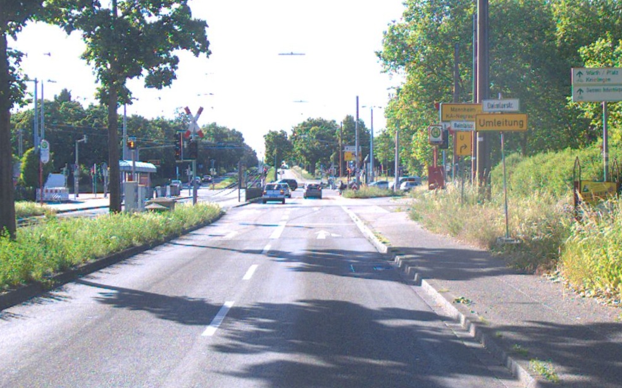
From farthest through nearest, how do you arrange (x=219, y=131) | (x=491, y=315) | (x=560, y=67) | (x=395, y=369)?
1. (x=560, y=67)
2. (x=219, y=131)
3. (x=491, y=315)
4. (x=395, y=369)

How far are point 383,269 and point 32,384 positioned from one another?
1144 centimetres

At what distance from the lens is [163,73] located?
30137 millimetres

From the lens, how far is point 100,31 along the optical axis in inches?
1111

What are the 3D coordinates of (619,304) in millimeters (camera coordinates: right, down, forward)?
(3510, 1207, 11541)

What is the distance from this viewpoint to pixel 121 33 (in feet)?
85.6

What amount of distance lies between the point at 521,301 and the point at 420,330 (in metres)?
2.09

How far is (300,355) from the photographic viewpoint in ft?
30.3

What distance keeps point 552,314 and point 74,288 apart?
23.6ft

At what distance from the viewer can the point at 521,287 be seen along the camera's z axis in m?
13.9

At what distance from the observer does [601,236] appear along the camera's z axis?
12.8 metres

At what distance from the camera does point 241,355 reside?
932 centimetres

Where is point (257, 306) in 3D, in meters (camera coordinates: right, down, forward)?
(-0.69, 1.36, 13.07)

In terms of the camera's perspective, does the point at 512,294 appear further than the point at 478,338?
Yes

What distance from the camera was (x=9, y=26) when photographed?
18184mm

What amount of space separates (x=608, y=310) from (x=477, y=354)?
2.70 meters

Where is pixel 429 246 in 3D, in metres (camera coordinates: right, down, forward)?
(2.65, 1.11, 22.70)

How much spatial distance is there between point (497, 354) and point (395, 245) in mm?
14230

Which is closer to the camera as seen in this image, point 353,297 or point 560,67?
point 353,297

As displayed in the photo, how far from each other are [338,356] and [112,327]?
292 centimetres

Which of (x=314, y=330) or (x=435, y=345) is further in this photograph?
(x=314, y=330)

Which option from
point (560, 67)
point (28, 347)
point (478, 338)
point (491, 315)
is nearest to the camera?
point (28, 347)

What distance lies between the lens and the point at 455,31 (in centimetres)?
7671
